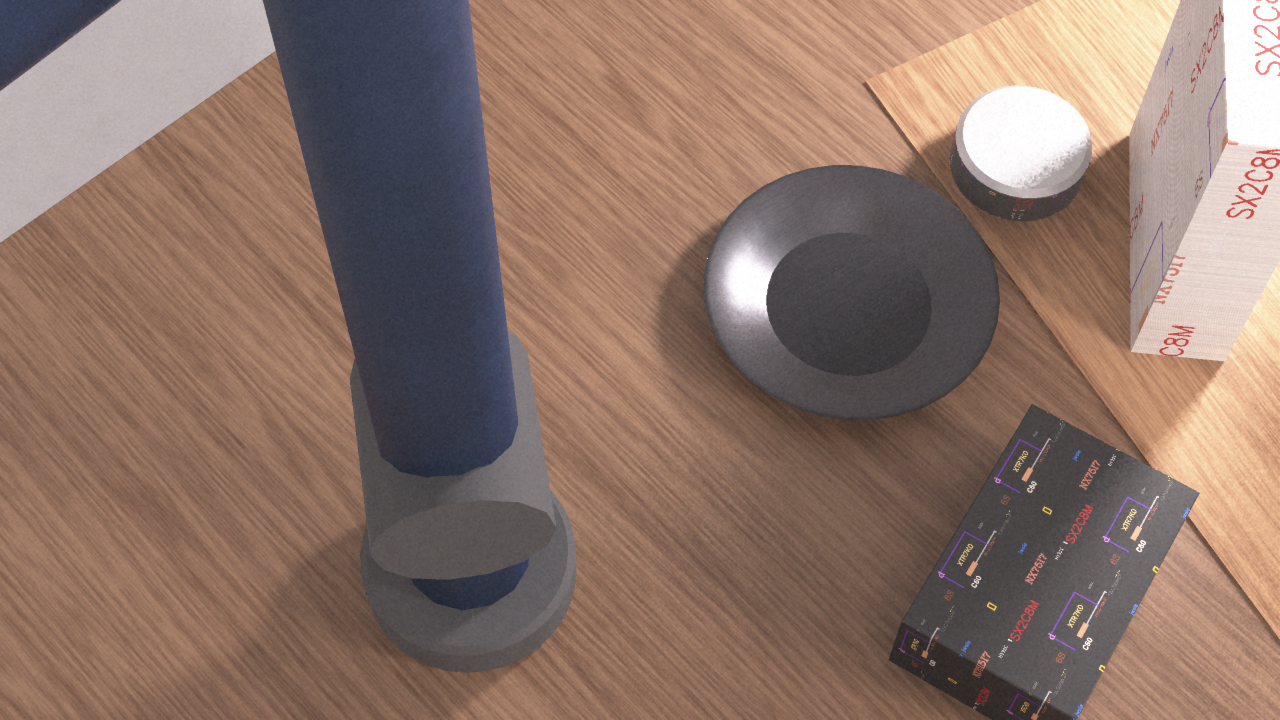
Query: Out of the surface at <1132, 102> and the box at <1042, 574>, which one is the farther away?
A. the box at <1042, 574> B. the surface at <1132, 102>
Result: B
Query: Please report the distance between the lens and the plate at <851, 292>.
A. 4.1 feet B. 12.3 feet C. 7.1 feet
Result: A
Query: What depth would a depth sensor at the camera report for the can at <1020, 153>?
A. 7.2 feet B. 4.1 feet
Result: B
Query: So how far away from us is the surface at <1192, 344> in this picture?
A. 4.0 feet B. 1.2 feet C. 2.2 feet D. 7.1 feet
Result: A
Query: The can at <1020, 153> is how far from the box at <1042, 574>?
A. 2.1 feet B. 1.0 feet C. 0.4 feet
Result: B
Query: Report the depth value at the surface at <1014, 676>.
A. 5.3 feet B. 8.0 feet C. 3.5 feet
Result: C
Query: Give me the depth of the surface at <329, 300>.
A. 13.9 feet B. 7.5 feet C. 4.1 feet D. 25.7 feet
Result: C
